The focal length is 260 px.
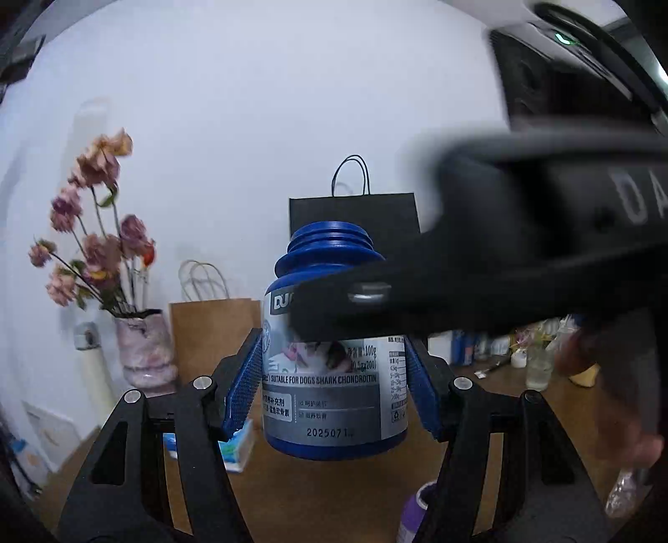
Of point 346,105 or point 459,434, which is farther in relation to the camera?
point 346,105

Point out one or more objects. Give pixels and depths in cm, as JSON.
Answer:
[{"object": "blue open-necked bottle", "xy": [334, 401], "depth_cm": 7.2}]

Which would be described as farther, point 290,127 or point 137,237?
point 290,127

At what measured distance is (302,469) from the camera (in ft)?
0.99

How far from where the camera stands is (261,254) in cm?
55.0

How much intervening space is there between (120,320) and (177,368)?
0.16 meters

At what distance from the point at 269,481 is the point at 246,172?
609 mm

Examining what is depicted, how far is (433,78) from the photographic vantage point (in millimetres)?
690

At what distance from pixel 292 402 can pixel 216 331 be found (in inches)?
17.57

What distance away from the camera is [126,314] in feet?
1.22

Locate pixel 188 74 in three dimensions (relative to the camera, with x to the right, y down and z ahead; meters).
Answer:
(-0.419, -0.561, 0.498)

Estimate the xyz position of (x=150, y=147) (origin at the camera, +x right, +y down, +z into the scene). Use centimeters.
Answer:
(-46.7, -30.6, 48.1)

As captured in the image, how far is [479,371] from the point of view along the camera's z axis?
563 millimetres

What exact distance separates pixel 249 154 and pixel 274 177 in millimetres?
88

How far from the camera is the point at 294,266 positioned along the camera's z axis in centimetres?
10.1

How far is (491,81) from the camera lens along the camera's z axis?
788 mm

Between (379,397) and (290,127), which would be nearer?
(379,397)

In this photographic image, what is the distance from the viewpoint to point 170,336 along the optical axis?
45.8cm
